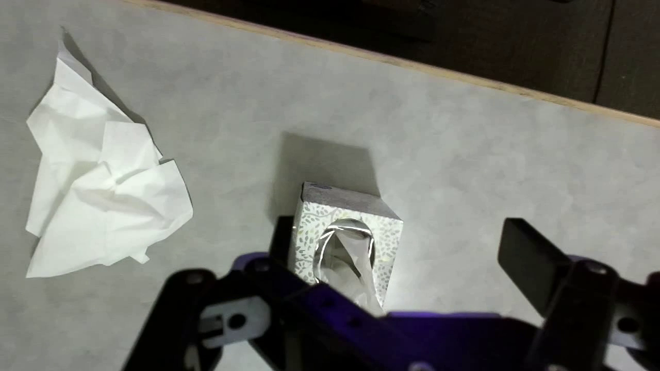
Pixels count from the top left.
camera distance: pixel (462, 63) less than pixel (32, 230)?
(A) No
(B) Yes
(A)
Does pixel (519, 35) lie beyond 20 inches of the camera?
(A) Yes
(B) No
(A)
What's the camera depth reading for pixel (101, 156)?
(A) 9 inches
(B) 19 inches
(B)
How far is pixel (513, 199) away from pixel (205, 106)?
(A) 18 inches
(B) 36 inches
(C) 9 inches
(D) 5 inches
(A)
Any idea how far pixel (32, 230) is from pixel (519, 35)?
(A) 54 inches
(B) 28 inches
(A)
